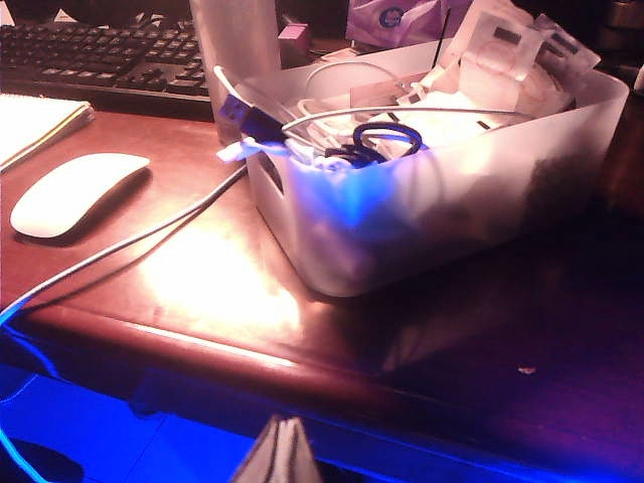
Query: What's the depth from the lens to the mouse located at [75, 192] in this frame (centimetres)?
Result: 34.3 cm
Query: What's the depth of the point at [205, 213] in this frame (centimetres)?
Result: 33.6 cm
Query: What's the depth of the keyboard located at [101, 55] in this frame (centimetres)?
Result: 54.7 cm
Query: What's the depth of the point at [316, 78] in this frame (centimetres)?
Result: 33.2 cm
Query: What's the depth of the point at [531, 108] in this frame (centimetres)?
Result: 27.2 cm
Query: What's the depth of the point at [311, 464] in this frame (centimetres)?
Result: 8.0 cm
